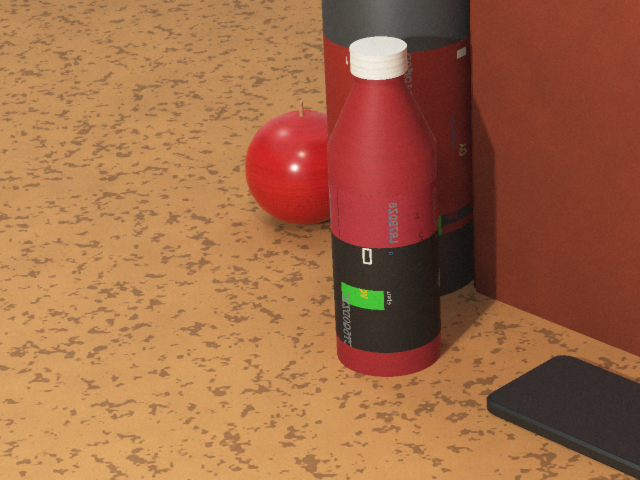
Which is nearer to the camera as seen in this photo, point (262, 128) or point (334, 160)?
point (334, 160)

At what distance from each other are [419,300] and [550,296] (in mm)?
96

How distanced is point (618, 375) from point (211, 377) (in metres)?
0.223

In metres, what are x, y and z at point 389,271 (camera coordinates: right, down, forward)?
(0.037, 0.017, 1.078)

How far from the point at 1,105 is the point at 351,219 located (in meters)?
0.510

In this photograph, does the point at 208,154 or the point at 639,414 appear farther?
the point at 208,154

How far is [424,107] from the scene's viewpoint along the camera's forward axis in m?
1.136

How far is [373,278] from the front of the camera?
1.081 m

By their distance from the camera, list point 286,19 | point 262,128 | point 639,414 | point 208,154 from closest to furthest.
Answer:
1. point 639,414
2. point 262,128
3. point 208,154
4. point 286,19

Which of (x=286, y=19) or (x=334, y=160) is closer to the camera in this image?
(x=334, y=160)

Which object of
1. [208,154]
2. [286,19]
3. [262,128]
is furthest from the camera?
[286,19]

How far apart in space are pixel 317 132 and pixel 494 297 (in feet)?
0.531

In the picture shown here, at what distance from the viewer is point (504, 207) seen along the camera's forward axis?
3.778 feet

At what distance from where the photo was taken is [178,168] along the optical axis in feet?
4.532

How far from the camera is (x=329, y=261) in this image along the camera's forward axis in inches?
48.80

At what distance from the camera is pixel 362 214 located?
3.499 feet

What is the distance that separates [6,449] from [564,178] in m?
0.336

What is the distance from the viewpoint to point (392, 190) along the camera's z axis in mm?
1058

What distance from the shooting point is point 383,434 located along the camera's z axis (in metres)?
1.051

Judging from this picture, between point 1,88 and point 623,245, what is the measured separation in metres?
0.614

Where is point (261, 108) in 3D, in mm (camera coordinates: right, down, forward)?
(-43, -96, 1475)

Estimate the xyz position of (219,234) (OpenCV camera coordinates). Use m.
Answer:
(-0.064, -0.004, 1.282)

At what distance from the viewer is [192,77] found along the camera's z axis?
1539 millimetres
